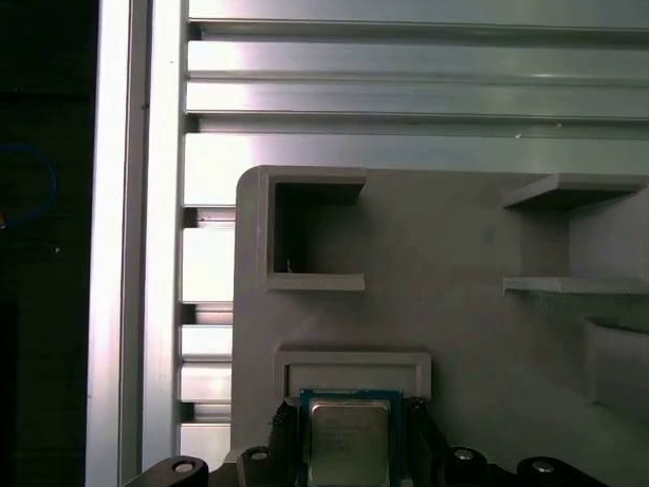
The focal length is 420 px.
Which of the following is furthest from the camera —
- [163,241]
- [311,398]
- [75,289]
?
[75,289]

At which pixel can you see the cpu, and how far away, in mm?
(350, 446), 147 mm

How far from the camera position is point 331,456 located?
0.15 meters

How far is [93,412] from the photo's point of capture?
16.8cm

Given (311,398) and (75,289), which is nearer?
(311,398)

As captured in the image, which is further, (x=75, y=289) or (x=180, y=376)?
(x=75, y=289)

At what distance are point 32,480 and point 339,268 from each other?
1.20 metres

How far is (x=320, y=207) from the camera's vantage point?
168 millimetres

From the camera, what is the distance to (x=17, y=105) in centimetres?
103.7

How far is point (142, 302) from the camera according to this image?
17.3 cm

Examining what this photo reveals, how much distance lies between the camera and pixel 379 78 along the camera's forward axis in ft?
0.59

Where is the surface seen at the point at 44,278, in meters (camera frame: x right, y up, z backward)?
(-0.682, -0.085, -1.012)

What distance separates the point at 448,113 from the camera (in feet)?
0.58

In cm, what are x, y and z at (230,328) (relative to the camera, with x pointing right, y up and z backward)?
(-3.8, -3.5, -17.0)

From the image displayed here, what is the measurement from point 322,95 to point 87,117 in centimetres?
107.1

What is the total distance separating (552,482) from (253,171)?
0.14m

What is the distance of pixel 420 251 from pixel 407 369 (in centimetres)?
4.6

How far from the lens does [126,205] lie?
6.84 inches
